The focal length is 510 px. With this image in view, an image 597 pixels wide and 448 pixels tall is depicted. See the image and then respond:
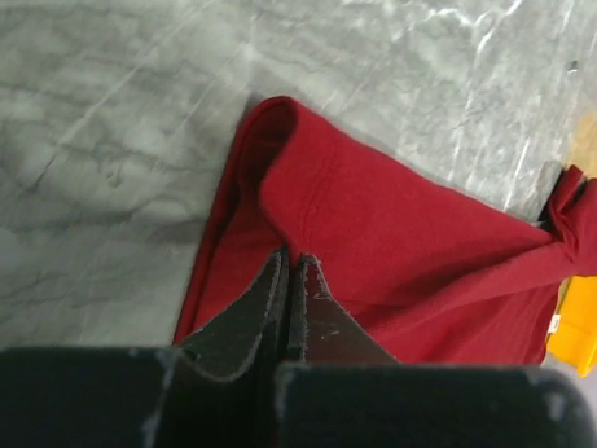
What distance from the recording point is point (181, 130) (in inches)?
5.86

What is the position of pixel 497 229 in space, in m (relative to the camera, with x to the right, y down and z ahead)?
(0.142, 0.004, 0.356)

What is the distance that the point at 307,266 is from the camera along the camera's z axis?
130mm

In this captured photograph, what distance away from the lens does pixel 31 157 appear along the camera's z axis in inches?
4.73

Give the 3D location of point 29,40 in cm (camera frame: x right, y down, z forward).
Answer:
(-5.9, -4.0, 11.1)

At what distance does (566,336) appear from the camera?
0.725 m

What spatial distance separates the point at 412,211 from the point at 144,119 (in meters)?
0.160

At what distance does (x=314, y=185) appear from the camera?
194 mm

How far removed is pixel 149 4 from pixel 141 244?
6.7cm

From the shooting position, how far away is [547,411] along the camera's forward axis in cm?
3.2

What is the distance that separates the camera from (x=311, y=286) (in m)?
0.114

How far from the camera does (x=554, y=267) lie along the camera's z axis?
0.464 m

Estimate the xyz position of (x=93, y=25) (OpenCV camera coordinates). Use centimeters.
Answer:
(-4.9, -4.8, 12.0)

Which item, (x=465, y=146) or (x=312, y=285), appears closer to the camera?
(x=312, y=285)

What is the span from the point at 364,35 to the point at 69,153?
0.400ft

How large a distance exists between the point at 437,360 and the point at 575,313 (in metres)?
0.469

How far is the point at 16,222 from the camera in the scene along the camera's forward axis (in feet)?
0.403

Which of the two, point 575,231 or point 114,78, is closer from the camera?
point 114,78

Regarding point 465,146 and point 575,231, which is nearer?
point 465,146

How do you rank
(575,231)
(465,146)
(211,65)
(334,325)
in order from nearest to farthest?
(334,325)
(211,65)
(465,146)
(575,231)

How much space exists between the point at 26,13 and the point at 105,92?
25 mm

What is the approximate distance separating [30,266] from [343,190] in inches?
4.72

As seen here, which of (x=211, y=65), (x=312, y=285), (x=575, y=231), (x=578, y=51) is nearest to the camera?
(x=312, y=285)
